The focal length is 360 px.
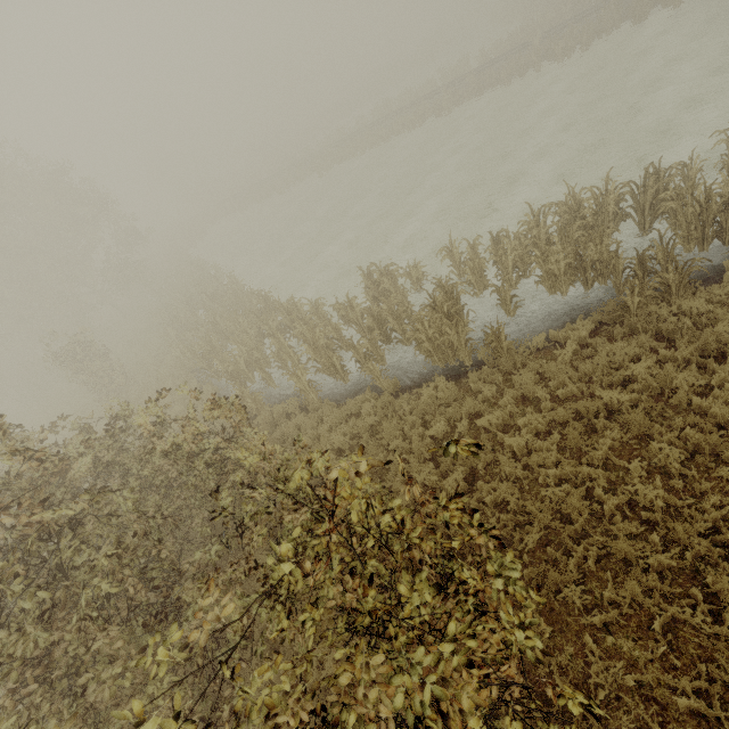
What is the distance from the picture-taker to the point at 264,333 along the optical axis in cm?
1609

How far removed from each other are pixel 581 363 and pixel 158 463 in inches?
353

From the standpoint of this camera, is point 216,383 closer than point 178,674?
No

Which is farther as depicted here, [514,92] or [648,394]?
[514,92]

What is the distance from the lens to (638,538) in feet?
18.6

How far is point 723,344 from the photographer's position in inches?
276

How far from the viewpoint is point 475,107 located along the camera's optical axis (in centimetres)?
2752

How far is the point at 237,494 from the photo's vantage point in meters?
8.06

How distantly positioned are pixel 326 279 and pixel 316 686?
59.0 ft

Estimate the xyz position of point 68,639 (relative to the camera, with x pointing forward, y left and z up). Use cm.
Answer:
(499, 405, -376)

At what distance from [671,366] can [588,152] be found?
43.5 feet

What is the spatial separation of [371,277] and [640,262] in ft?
27.9

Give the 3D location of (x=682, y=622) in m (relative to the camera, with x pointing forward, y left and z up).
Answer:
(4.86, -4.24, -3.44)

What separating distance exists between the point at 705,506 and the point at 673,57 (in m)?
22.9

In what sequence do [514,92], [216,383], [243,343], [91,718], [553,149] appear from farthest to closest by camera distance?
[514,92] > [553,149] > [216,383] > [243,343] > [91,718]

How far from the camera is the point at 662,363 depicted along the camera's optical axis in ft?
21.8

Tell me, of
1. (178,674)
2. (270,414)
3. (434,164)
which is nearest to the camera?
(178,674)

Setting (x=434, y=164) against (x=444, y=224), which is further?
(x=434, y=164)

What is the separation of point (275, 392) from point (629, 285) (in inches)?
428

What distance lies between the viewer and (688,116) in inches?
541

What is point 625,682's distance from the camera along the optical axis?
4.62 m

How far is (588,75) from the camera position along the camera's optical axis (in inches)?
828
